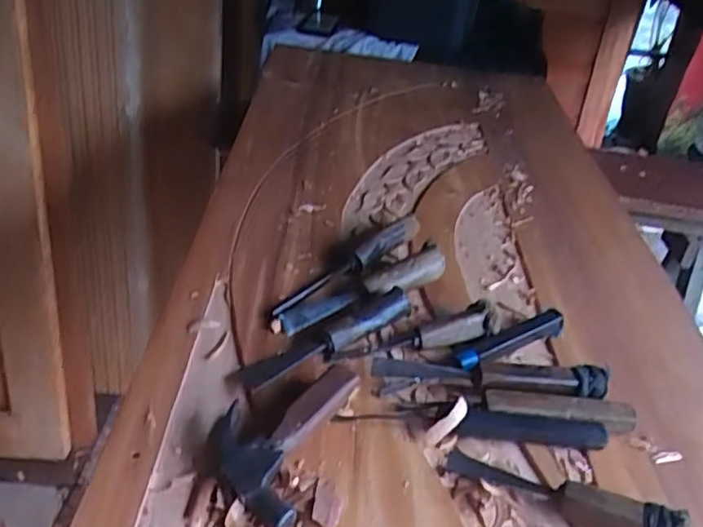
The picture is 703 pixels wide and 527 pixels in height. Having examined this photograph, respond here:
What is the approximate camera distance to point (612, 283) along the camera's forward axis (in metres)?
0.77

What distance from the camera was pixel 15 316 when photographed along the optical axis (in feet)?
4.33

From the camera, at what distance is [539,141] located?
1.03m

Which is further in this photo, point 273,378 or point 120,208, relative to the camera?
point 120,208

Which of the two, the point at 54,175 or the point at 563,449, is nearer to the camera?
the point at 563,449

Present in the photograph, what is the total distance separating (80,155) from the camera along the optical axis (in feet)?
4.20

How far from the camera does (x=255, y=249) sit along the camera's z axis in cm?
73.0

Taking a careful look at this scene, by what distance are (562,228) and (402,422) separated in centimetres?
41.2

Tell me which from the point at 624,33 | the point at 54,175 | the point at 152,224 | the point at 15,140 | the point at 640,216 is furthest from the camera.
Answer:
the point at 624,33

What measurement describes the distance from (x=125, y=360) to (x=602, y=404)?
4.105 feet

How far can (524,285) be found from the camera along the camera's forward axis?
2.480ft

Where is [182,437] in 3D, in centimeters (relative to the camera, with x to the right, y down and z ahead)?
(-13.9, 14.3, 52.1)

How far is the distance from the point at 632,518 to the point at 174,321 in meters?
0.43

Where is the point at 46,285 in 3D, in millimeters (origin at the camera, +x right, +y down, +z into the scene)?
(-617, 44, 1290)

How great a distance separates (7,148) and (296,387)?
90.5 centimetres

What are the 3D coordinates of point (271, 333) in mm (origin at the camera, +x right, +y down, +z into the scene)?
(-79, 70, 635)

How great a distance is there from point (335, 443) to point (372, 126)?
2.202ft

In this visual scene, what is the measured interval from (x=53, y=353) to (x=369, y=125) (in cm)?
83.6

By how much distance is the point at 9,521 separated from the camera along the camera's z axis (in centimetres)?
135.1

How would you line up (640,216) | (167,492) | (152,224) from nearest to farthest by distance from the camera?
(167,492), (640,216), (152,224)

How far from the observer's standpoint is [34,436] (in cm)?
142.3

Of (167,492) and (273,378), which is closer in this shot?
(167,492)

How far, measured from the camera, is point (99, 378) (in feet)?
5.15
